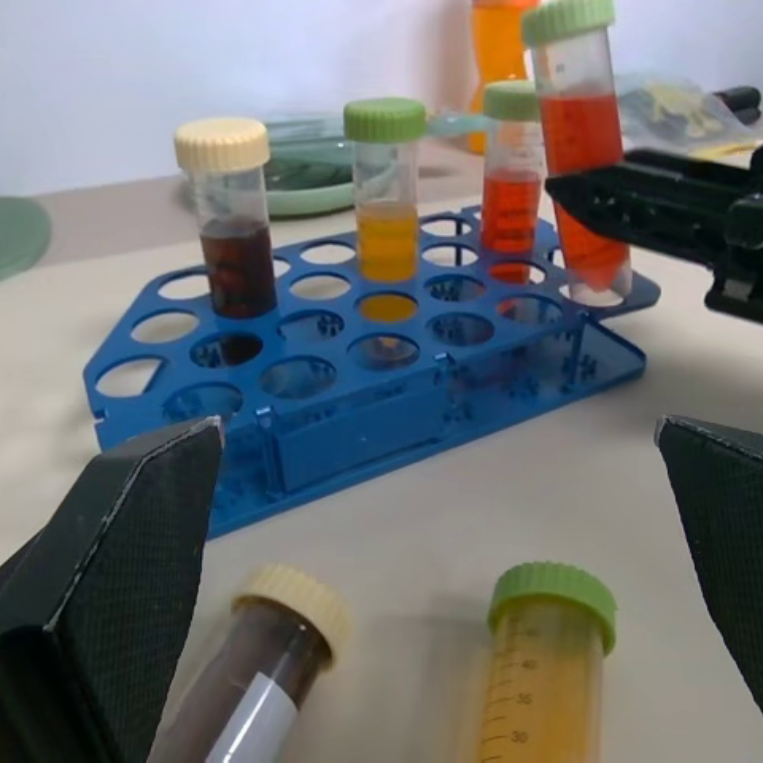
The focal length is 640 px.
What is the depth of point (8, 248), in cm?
45.2
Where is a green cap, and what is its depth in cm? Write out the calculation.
Location: (374, 120)
Opposite edges: (344, 120), (425, 120)
Span in the image = 425 - 344 = 81 px
Actual span: about 3.2 cm
Distance = focal length * actual span / span in the image = 640 * 3.2 / 81 = 25.3 cm
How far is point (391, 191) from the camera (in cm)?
27.0
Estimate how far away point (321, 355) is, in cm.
24.3
